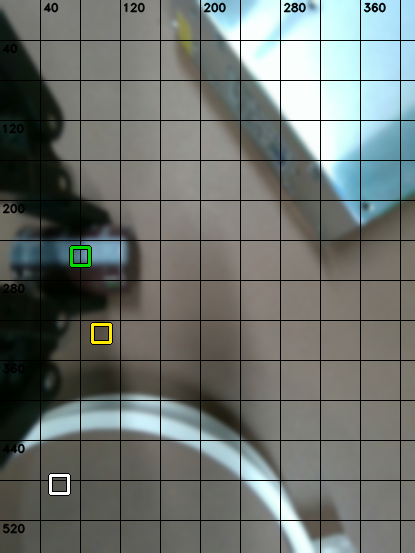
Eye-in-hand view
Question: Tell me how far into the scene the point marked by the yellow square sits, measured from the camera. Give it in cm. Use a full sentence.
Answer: The camera depth at the point marked by the yellow square is 15.7 centimetres.

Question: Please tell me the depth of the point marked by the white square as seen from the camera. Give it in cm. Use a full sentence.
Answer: The camera is separated from the point marked by the white square by 15.2 centimetres.

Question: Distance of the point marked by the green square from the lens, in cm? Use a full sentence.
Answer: The camera depth at the point marked by the green square is 13.2 centimetres.

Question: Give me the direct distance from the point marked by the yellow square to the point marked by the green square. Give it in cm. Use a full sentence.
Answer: The point marked by the yellow square and the point marked by the green square are 4.3 centimetres apart.

